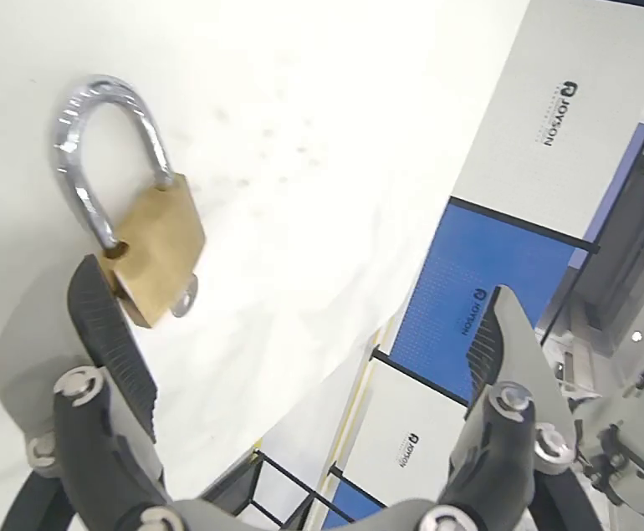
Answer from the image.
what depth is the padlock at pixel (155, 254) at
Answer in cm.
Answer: 13.5 centimetres
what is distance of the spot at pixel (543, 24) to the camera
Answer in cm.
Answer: 254.8 centimetres
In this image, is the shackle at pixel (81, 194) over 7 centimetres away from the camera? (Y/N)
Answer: Y
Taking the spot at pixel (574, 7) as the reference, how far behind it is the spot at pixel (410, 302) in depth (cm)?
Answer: 102.5 centimetres
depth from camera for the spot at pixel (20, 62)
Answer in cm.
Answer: 9.2 centimetres
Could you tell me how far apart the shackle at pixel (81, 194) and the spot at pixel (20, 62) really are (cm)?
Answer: 3.6 centimetres
